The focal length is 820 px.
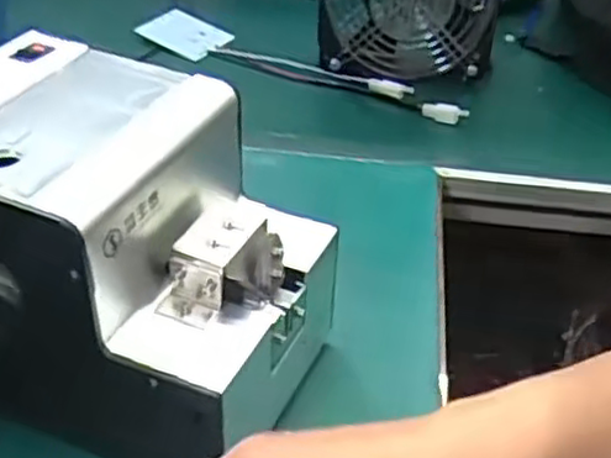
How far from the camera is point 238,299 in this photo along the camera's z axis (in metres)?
0.366

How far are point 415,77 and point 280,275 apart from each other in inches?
14.69

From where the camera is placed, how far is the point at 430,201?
55.2cm

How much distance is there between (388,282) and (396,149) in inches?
7.55

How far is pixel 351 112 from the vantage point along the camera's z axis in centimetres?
68.9

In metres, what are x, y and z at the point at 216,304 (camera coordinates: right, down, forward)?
(-0.038, 0.033, 0.362)

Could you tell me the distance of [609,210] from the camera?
0.606 m

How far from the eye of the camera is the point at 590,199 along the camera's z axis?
599 millimetres

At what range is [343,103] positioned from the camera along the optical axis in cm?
69.7

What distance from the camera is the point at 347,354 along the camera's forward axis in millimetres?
469

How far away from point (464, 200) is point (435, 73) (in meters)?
0.136

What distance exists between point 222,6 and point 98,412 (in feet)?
1.839

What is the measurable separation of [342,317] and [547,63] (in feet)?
1.304

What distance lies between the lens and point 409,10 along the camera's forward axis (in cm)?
68.4

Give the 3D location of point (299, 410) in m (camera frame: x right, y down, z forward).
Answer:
(-0.002, 0.100, 0.455)

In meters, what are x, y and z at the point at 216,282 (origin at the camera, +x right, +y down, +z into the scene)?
(-0.037, 0.023, 0.357)

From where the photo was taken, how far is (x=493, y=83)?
28.61 inches
